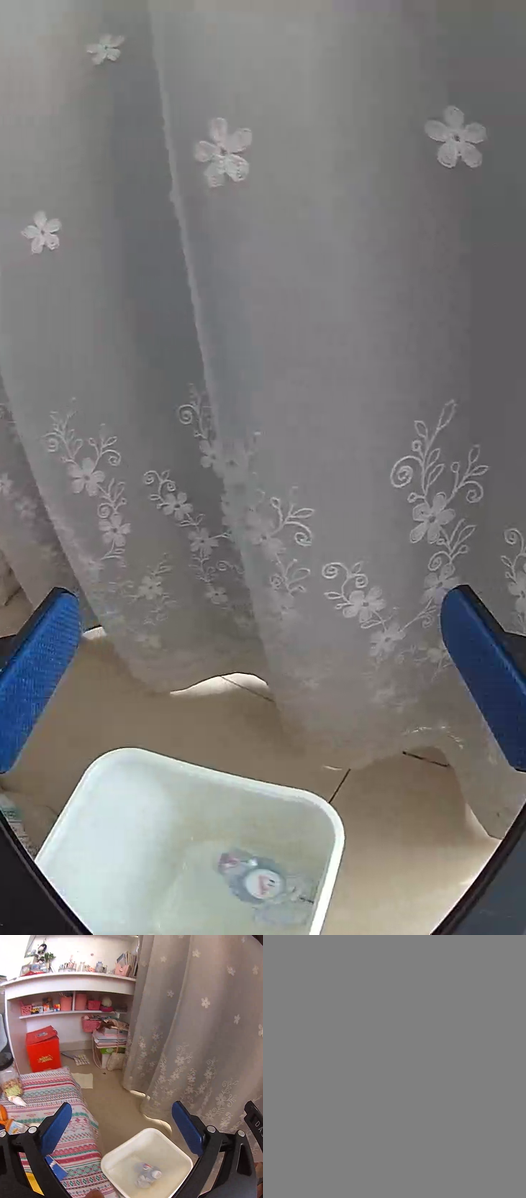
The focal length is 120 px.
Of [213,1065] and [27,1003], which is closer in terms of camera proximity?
[213,1065]

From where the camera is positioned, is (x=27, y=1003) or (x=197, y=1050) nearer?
(x=197, y=1050)

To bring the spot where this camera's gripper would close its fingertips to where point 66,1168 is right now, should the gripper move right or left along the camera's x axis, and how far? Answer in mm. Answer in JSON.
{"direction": "left", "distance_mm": 148}

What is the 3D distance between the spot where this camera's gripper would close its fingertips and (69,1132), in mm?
285

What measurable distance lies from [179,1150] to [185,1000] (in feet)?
1.674

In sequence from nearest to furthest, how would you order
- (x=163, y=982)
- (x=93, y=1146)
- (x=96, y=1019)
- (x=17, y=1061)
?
(x=93, y=1146) → (x=163, y=982) → (x=17, y=1061) → (x=96, y=1019)

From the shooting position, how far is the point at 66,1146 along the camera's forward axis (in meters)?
0.257

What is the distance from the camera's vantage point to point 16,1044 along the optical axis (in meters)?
0.625

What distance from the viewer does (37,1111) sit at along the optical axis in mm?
314

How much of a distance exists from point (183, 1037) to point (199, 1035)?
6.6cm

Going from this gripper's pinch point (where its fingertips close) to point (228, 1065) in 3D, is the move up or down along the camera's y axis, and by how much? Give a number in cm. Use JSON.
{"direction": "up", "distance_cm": 4.2}

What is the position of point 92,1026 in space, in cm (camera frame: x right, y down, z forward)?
(-33.6, -34.8, 100.8)

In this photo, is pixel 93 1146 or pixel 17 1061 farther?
pixel 17 1061

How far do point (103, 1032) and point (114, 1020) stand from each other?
0.129m

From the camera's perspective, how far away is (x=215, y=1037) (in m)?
0.370

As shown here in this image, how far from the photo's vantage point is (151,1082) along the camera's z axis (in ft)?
1.995

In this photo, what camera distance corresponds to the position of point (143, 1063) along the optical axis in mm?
724

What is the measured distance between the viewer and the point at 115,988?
693mm

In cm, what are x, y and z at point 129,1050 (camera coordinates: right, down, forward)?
(-1.6, -11.3, 86.4)

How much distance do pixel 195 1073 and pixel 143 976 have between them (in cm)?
58.5

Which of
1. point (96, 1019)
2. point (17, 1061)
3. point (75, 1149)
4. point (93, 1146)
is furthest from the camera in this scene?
point (96, 1019)

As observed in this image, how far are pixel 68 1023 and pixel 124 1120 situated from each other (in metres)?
0.995

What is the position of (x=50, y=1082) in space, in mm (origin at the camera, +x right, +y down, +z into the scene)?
(-335, 68, 434)

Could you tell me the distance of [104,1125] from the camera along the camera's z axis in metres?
0.616

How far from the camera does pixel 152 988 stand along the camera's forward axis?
1.753ft

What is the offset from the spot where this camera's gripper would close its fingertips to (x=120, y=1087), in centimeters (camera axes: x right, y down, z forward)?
(-6.7, 11.6, 75.8)

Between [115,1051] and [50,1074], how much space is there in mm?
553
